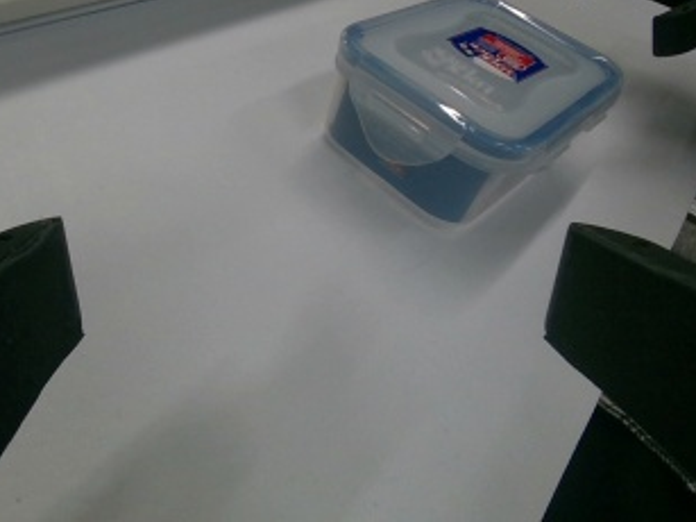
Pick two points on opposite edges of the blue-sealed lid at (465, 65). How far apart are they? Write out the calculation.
Actual span ≈ 9.4 cm
Endpoints: (377, 18), (582, 127)
Apparent span = √((582 − 377)² + (127 − 18)²) = 232 px
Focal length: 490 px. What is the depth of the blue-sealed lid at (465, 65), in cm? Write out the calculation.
Distance = focal length × actual span / apparent span = 490 × 9.4 / 232 = 19.9 cm
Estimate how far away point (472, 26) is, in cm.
22.5
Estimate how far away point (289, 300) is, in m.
0.173
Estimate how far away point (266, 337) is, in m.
0.162
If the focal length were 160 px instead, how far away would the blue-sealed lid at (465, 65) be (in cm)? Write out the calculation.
Distance = focal length × actual span / apparent span = 160 × 9.4 / 232 = 6.5 cm
